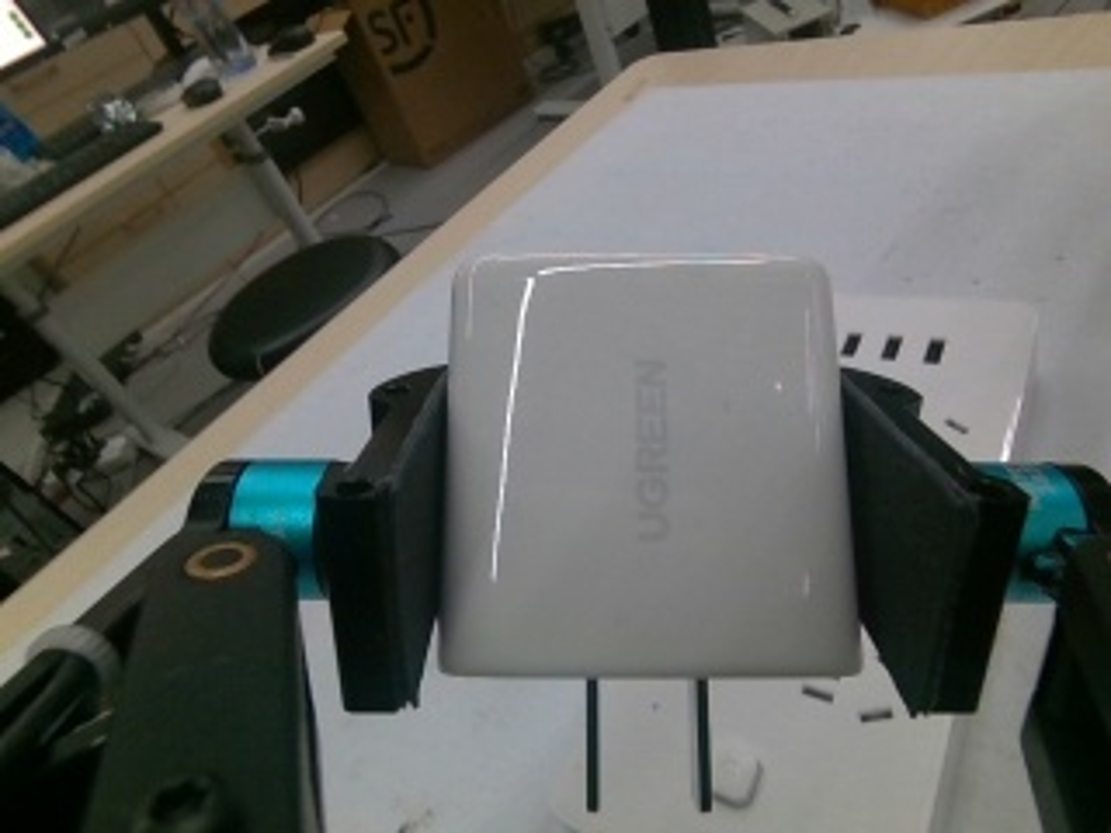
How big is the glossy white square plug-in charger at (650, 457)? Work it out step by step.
Physical size: about 4.4 cm
Edge pixels: (650, 258), (650, 675)
Size in pixels = 675 - 258 = 417 px
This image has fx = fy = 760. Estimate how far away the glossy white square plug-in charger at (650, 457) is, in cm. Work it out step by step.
Distance = focal length * physical size / size in pixels = 760 * 4.4 / 417 = 8.0 cm
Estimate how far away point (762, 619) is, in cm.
7.6
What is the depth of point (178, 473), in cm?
42.5
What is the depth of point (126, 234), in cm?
206.1
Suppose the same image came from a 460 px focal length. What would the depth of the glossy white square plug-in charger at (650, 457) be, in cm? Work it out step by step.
Distance = focal length * physical size / size in pixels = 460 * 4.4 / 417 = 4.9 cm
